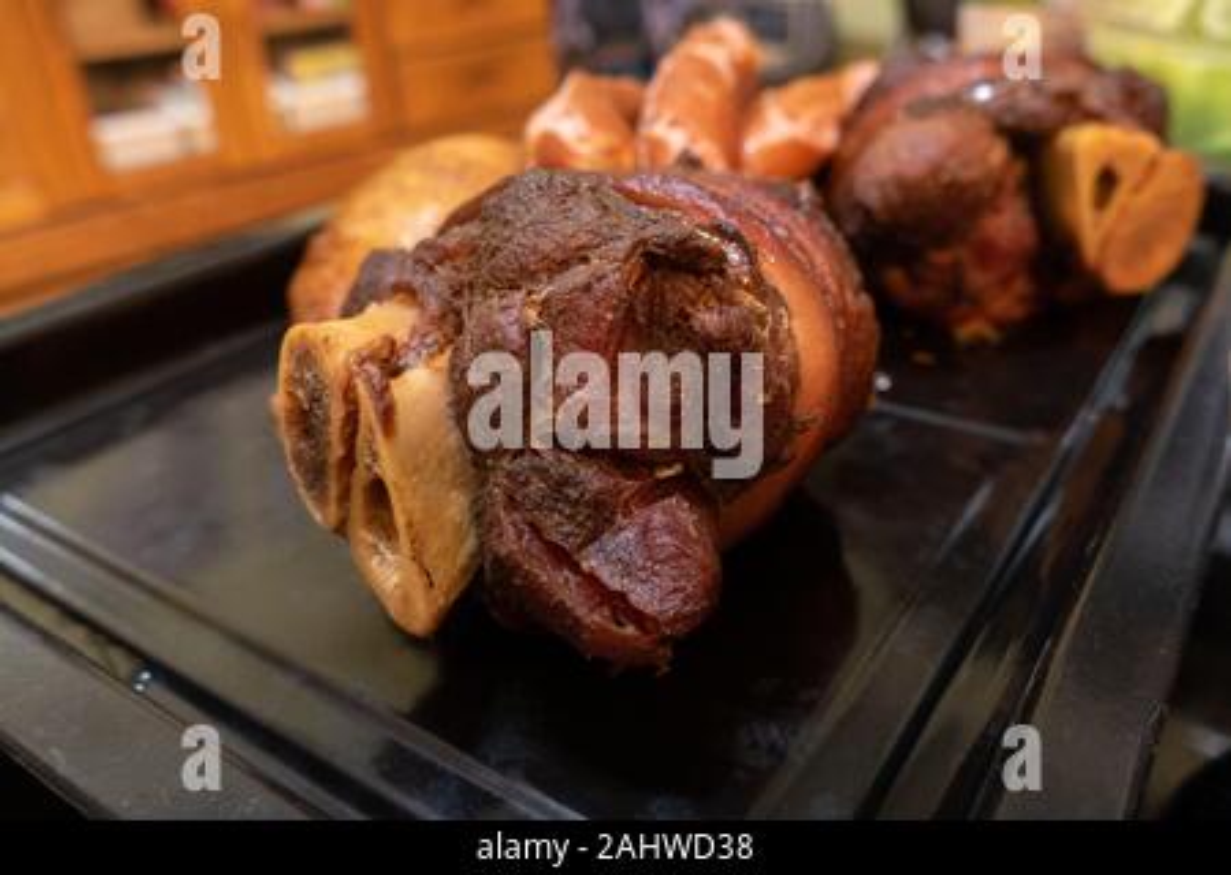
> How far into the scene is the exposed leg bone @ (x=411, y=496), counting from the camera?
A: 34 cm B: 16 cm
A
